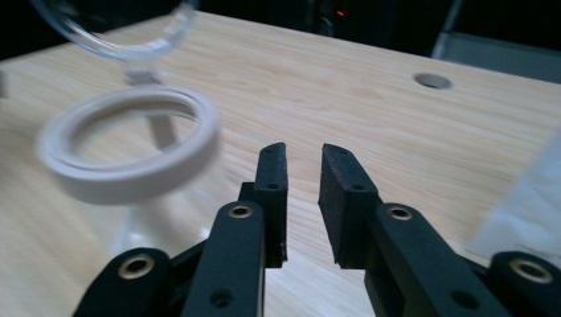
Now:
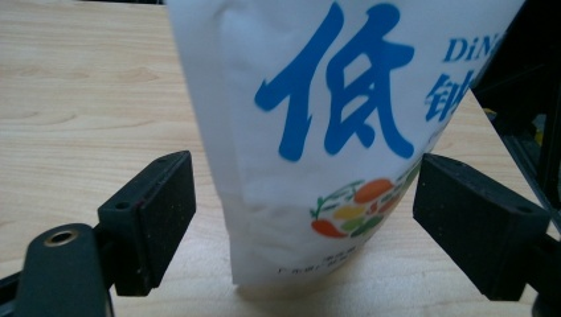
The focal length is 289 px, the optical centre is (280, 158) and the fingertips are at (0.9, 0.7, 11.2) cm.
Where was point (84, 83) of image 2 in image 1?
[329, 89]
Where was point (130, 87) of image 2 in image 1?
[362, 100]
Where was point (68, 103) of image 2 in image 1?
[319, 99]
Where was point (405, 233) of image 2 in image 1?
out of view
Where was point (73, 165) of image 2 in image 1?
[331, 138]
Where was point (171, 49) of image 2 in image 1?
[390, 80]
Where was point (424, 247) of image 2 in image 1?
out of view
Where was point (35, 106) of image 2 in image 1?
[298, 95]
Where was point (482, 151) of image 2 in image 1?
out of view
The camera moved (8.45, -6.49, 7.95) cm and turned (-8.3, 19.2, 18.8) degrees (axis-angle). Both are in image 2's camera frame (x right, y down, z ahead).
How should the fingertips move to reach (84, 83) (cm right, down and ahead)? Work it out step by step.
Match in image 1: (329, 89)
Lens distortion: small
Corrected for the turn = (329, 89) rotated by (8.3, -19.2, -18.8) degrees = (199, 45)
Parallax in x = 199 - 84 = 115 px
Pixels from centre = 199 - 280 = -81 px
Depth = (focal length × move right - pixels from centre × move ahead) / parallax = (289 × 8.45 - (-81) × 7.95) / 115 = (2442.05 - (-643.95)) / 115 = 3086 / 115 = 26.8 cm
Right of the camera ≈ -18.4 cm
Down from the camera ≈ -7.0 cm
From the fingertips = (right, down, depth) - fingertips = (-18.4, -7.0, 26.8) - (0.9, 0.7, 11.2) = (-19.3, -7.7, 15.6) cm
Is that point where the fingertips would close? no
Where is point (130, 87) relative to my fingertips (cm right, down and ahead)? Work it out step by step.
Match in image 1: (362, 100)
Lens distortion: small
Corrected for the turn = (362, 100) rotated by (8.3, -19.2, -18.8) degrees = (236, 49)
Parallax in x = 236 - 130 = 106 px
Pixels from centre = 236 - 280 = -44 px
Depth = (focal length × move right - pixels from centre × move ahead) / parallax = (289 × 8.45 - (-44) × 7.95) / 106 = (2442.05 - (-349.8)) / 106 = 2791.85 / 106 = 26.3 cm
Right of the camera ≈ -13.8 cm
Down from the camera ≈ -6.5 cm
From the fingertips = (right, down, depth) - fingertips = (-13.8, -6.5, 26.3) - (0.9, 0.7, 11.2) = (-14.7, -7.2, 15.1) cm
Is that point where the fingertips would close? no
